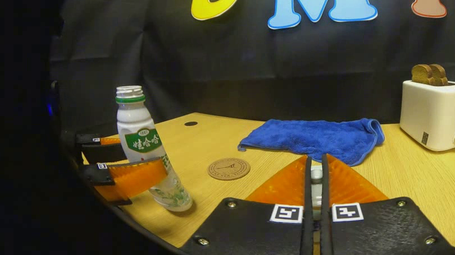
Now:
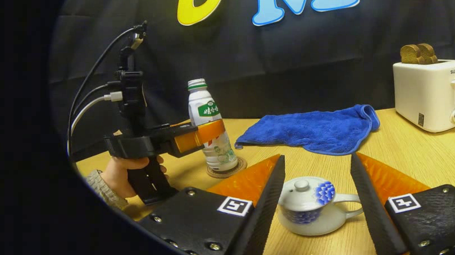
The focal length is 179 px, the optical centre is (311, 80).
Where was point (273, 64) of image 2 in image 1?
[284, 69]
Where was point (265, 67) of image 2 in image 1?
[275, 71]
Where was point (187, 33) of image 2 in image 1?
[200, 27]
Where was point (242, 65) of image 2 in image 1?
[252, 67]
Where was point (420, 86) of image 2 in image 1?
[428, 106]
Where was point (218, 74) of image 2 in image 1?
[227, 73]
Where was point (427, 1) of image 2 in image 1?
[442, 21]
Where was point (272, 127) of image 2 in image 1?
[277, 132]
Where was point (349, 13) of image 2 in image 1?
[365, 25]
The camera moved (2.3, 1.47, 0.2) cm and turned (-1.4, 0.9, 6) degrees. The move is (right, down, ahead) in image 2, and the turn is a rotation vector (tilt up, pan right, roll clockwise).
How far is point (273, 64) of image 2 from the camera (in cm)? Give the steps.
Match in image 1: (284, 69)
Lens distortion: small
Without the rotation = (284, 69) rotated by (1.4, -0.9, -6) degrees = (280, 68)
Shift in x = 280 − 273 = 7 px, too small to triangulate
Depth by eye ≈ 60.1 cm
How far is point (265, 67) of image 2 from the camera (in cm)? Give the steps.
Match in image 1: (275, 71)
Lens distortion: small
Without the rotation = (275, 71) rotated by (1.4, -0.9, -6) degrees = (271, 71)
Shift in x = 271 − 265 = 6 px, too small to triangulate
Depth by eye ≈ 60.8 cm
